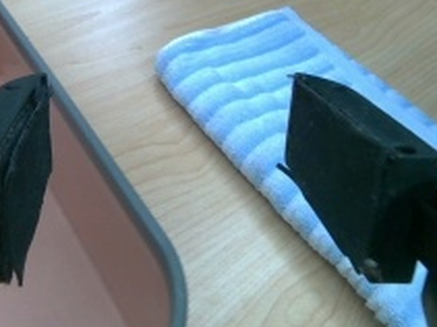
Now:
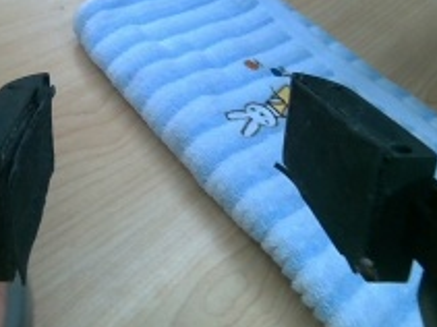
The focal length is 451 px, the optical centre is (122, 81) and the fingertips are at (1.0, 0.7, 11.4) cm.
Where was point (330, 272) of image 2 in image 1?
[403, 293]
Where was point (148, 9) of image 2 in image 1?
[221, 53]
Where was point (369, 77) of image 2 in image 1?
[424, 123]
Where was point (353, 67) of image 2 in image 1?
[408, 113]
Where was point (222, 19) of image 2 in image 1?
[288, 65]
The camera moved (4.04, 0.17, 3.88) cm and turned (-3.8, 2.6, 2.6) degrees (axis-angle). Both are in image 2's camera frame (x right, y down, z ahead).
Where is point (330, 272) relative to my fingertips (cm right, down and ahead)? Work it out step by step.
Match in image 1: (403, 293)
Lens distortion: small
Corrected for the turn = (403, 293) rotated by (3.8, -2.6, -2.6) degrees = (376, 241)
Shift in x = 376 - 330 = 46 px
Pixels from centre = 376 - 122 = 254 px
Depth = (focal length * move right - pixels from centre * move ahead) / shift = (451 * 4.04 - 254 * 3.88) / 46 = (1822.04 - 985.52) / 46 = 836.52 / 46 = 18.2 cm
Right of the camera = (x - centre x) * depth / focal length = (330 - 122) * 18.2 / 451 = 8.4 cm
Down from the camera = (y - centre y) * depth / focal length = (272 - 81) * 18.2 / 451 = 7.7 cm
From the fingertips = (right, down, depth) - fingertips = (8.4, 7.7, 18.2) - (1.0, 0.7, 11.4) = (7.4, 7.0, 6.8) cm
Would the fingertips close on that exact spot? no
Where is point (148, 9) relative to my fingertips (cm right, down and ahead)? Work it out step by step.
Match in image 1: (221, 53)
Lens distortion: small
Corrected for the turn = (221, 53) rotated by (3.8, -2.6, -2.6) degrees = (198, 19)
Shift in x = 198 - 148 = 50 px
Pixels from centre = 198 - 122 = 76 px
Depth = (focal length * move right - pixels from centre * move ahead) / shift = (451 * 4.04 - 76 * 3.88) / 50 = (1822.04 - 294.88) / 50 = 1527.16 / 50 = 30.5 cm
Right of the camera = (x - centre x) * depth / focal length = (148 - 122) * 30.5 / 451 = 1.8 cm
Down from the camera = (y - centre y) * depth / focal length = (9 - 81) * 30.5 / 451 = -4.9 cm
From the fingertips = (right, down, depth) - fingertips = (1.8, -4.9, 30.5) - (1.0, 0.7, 11.4) = (0.8, -5.6, 19.1) cm
Would the fingertips close on that exact spot? no
